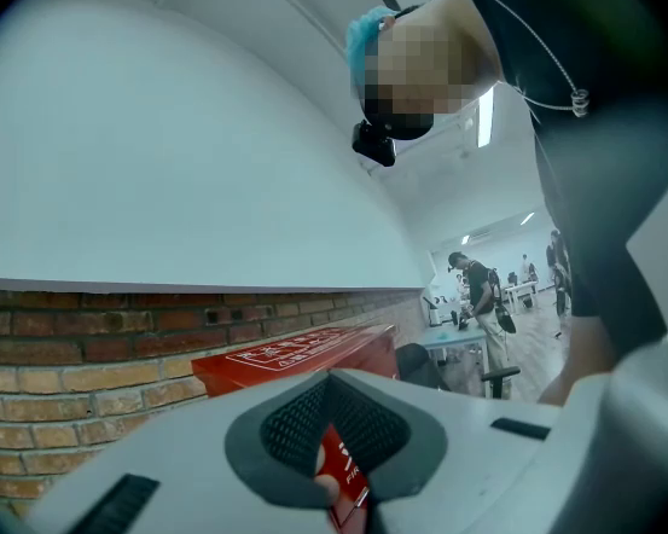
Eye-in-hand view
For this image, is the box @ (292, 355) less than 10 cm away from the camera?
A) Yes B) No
B) No
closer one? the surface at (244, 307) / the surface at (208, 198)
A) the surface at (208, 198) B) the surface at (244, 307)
A) the surface at (208, 198)
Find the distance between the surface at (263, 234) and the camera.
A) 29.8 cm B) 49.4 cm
B) 49.4 cm
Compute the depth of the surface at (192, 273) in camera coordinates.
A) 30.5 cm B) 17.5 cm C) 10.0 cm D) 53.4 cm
A) 30.5 cm
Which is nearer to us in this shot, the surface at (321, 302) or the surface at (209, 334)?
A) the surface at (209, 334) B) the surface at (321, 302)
A) the surface at (209, 334)
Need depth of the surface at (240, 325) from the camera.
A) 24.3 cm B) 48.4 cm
B) 48.4 cm
